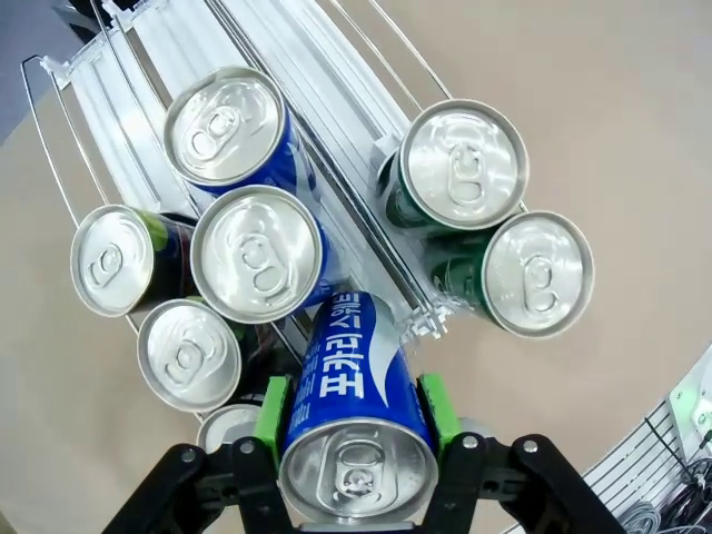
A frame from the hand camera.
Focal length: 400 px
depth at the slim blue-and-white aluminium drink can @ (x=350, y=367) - 0.131 meters
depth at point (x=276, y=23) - 0.273 meters
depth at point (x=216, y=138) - 0.138 meters
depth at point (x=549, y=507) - 0.081 meters
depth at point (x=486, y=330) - 0.295 meters
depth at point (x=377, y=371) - 0.132 meters
